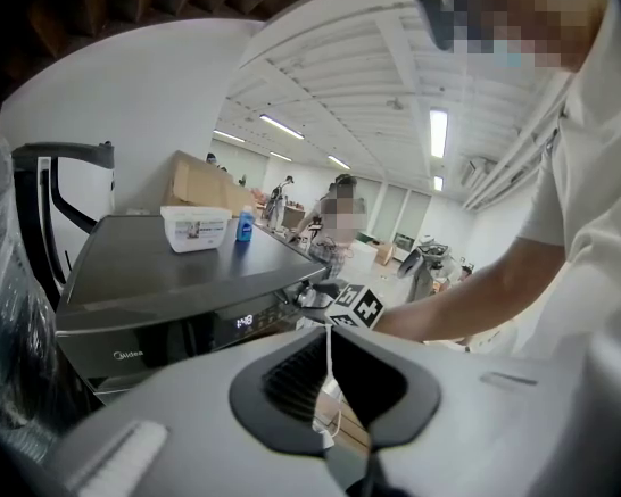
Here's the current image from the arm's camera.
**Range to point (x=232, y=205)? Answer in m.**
1.005 m

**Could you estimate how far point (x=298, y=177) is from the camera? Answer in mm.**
5179 mm

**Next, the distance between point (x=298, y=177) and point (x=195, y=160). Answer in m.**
4.395 m

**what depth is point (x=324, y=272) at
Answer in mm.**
514 mm

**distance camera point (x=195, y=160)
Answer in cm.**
110.3 cm

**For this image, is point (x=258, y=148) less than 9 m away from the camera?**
Yes

